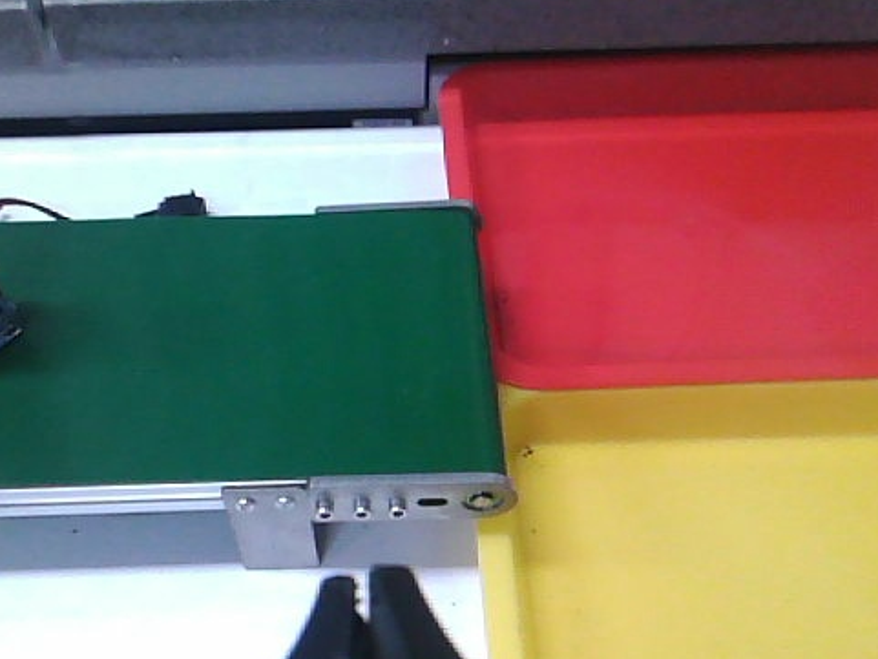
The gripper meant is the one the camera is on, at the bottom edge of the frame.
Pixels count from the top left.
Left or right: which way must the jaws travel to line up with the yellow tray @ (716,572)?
right
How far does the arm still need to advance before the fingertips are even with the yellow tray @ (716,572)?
9.3in
